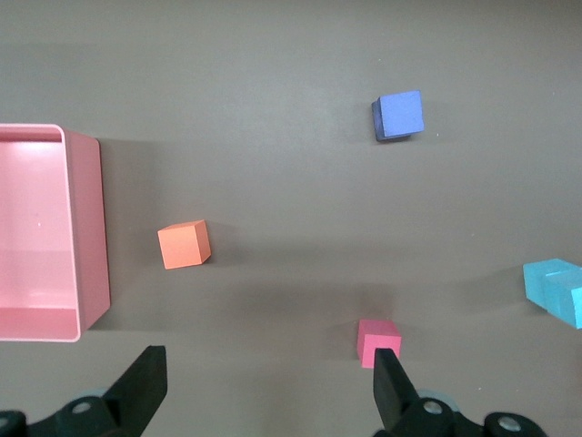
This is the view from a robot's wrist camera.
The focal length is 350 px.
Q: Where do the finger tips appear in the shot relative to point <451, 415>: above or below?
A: above
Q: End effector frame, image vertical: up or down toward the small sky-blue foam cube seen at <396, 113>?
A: up
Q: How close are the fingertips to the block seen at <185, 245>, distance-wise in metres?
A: 0.414
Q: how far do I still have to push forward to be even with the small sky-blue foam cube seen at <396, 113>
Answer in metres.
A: 0.364
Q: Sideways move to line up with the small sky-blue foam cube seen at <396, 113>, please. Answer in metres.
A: 0.159 right
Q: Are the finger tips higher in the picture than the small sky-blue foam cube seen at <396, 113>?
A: no
